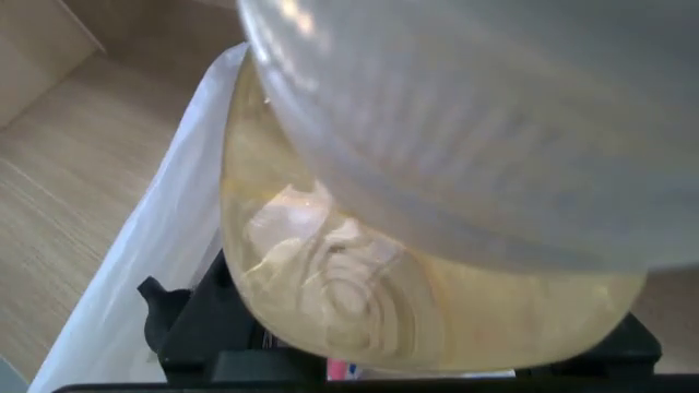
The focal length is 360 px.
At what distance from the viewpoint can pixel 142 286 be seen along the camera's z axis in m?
0.183

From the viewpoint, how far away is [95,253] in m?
0.350

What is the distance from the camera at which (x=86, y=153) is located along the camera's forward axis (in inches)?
16.69

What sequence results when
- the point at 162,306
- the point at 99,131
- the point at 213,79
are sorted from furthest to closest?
the point at 99,131
the point at 213,79
the point at 162,306

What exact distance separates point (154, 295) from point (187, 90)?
1.177ft

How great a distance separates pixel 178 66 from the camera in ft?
1.616

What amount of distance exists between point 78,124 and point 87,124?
0.014 metres

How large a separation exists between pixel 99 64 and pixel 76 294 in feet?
1.173

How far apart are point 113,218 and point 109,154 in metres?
0.095

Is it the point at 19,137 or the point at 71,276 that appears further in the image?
the point at 19,137

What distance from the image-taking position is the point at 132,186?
38.9 centimetres

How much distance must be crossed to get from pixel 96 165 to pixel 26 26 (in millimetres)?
206

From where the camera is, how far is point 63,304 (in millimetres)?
326

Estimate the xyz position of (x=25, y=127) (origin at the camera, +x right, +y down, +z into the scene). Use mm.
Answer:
(-420, -93, 463)

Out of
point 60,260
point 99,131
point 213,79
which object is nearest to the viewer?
point 213,79

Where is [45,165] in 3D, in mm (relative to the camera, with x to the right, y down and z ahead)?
(-360, -39, 423)

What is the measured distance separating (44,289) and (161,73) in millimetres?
301

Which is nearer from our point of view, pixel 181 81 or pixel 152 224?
pixel 152 224

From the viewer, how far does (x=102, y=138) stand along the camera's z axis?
1.425 feet

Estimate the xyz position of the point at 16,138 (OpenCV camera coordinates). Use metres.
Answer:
(-0.424, -0.077, 0.455)

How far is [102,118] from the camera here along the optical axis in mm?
454

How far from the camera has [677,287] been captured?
0.270 m

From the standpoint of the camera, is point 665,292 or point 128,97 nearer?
point 665,292
